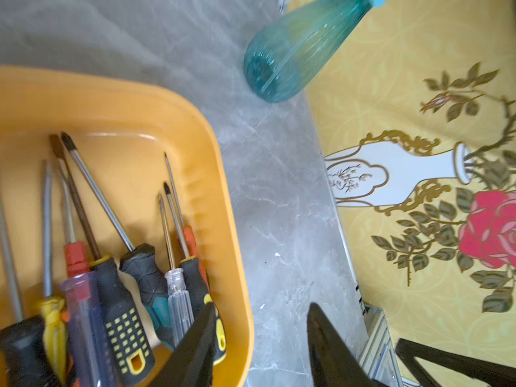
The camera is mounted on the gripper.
- L/R of the yellow screwdriver at [50, 306] w.r.t. gripper: left
- sideways offset of the orange-yellow plastic storage box at [126, 122] from fingertips (centimeters): 11.8 left
- the orange-yellow plastic storage box at [126, 122] vertical offset from gripper line, tool frame (centimeters): 5.1 up
- the yellow screwdriver at [50, 306] depth from viewpoint (centimeters): 14.9
